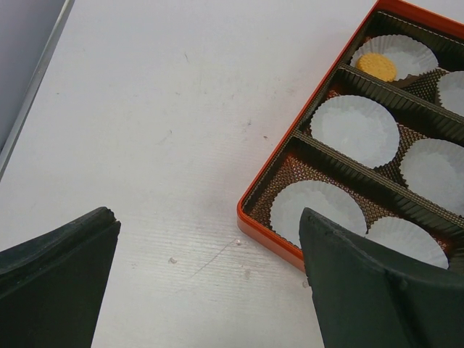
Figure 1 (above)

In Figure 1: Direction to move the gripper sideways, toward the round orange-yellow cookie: right.
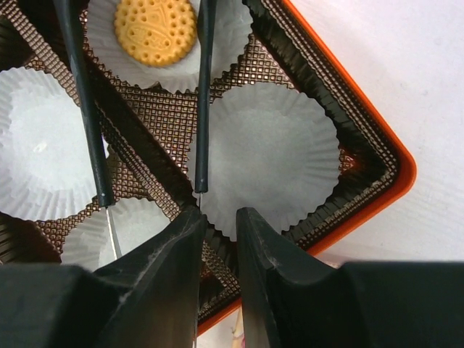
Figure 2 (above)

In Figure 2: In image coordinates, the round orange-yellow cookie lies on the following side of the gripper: left.
